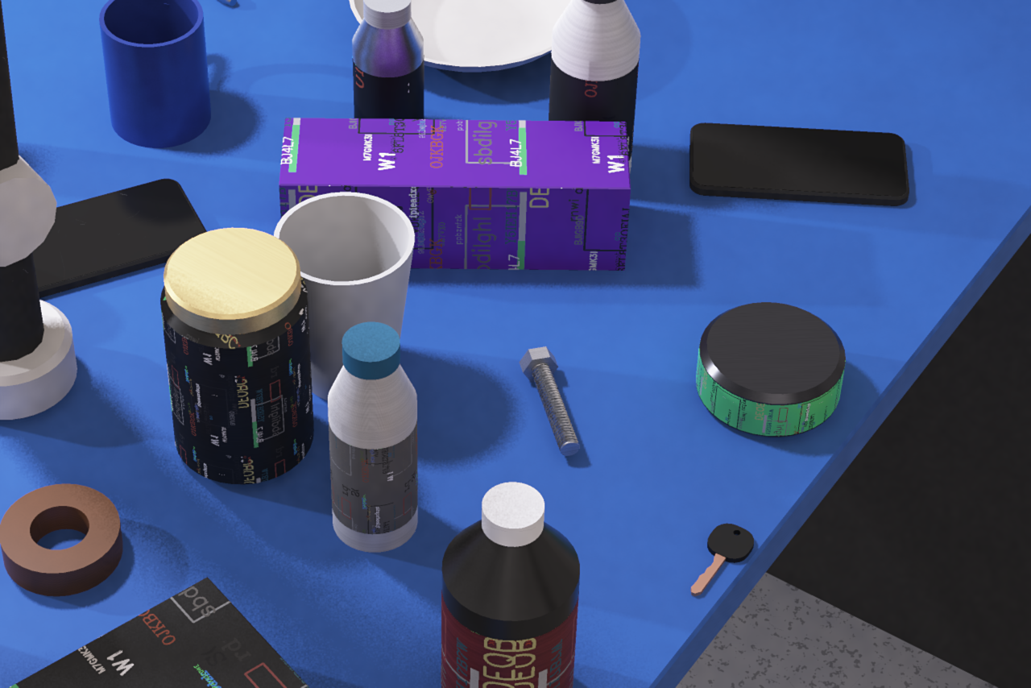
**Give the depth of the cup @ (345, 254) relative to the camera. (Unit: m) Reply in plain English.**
Somewhere near 1.41 metres.

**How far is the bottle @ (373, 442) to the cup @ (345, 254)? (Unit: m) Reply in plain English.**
Just about 0.18 metres.

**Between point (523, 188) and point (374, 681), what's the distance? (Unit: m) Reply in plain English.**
Looks like 0.34 metres.

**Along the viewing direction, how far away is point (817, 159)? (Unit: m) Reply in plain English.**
It's 1.57 metres away.

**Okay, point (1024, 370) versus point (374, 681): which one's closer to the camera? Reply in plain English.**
The closer one is point (374, 681).

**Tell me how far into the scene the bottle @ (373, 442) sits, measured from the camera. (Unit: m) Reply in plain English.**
Depth: 1.27 metres.

